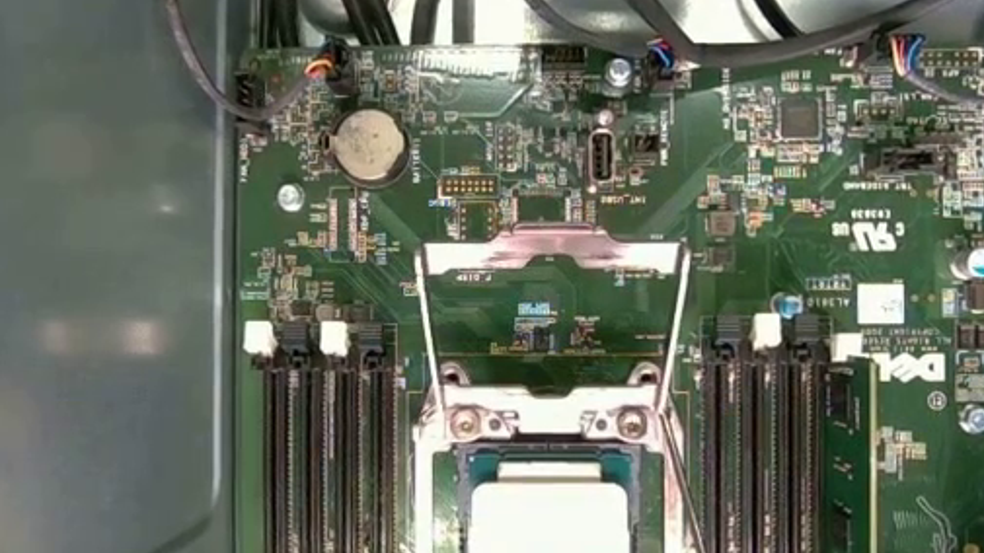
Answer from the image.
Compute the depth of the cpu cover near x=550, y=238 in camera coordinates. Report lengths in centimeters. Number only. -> 21.9
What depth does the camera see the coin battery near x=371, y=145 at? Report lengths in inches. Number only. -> 8.6
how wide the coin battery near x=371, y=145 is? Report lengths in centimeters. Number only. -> 2.4
